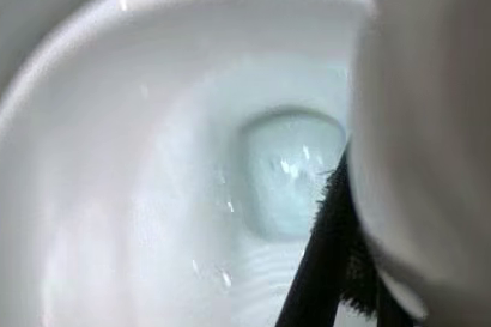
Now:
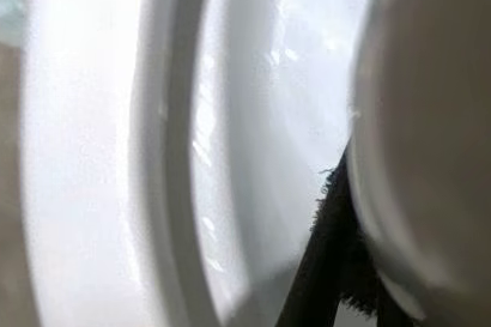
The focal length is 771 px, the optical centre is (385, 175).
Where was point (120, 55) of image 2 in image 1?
out of view
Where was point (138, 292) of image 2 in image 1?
out of view
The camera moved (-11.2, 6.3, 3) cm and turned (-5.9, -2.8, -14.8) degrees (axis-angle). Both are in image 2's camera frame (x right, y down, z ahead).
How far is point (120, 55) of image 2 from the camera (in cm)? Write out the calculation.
Match in image 1: out of view, so can't triangulate
Depth by eye ≈ 26.7 cm
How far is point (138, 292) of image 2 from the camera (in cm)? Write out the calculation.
Match in image 1: out of view, so can't triangulate
Depth by eye ≈ 27.1 cm
